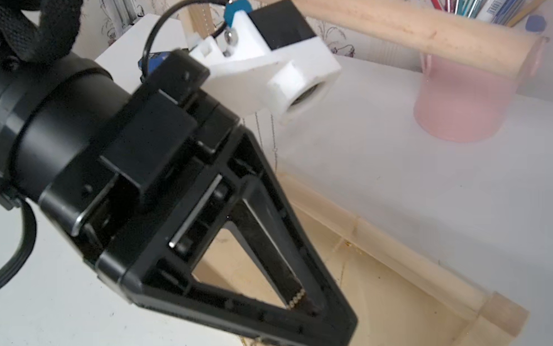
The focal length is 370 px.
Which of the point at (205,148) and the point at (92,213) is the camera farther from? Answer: point at (205,148)
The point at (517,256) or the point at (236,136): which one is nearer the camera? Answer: point at (236,136)
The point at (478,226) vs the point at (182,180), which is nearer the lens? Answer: point at (182,180)
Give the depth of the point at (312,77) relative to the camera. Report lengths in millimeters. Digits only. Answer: 175
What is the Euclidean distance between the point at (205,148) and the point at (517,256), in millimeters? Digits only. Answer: 362
